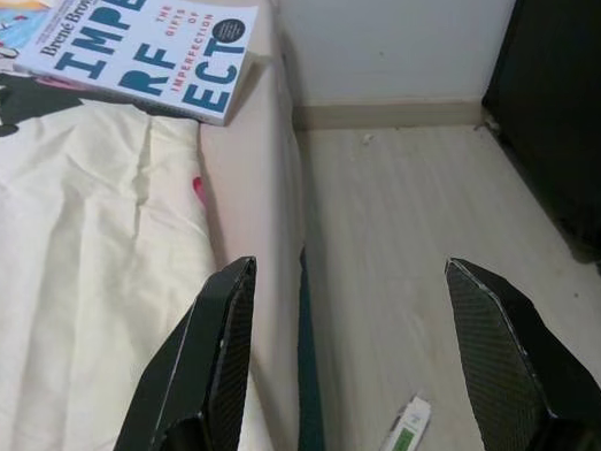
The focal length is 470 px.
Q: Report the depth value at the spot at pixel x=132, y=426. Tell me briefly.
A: The distance between the lens and the spot at pixel x=132, y=426 is 6.8 centimetres.
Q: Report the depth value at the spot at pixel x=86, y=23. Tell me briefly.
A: The distance between the lens and the spot at pixel x=86, y=23 is 47.0 centimetres.
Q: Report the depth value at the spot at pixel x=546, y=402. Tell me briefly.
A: The distance between the lens and the spot at pixel x=546, y=402 is 6.7 centimetres.
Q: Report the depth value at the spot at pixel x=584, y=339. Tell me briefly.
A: The distance between the lens and the spot at pixel x=584, y=339 is 74.4 centimetres.
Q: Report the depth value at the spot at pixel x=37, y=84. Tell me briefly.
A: The distance between the lens and the spot at pixel x=37, y=84 is 40.6 centimetres.
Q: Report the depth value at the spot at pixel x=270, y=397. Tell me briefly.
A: The distance between the lens and the spot at pixel x=270, y=397 is 26.0 centimetres.
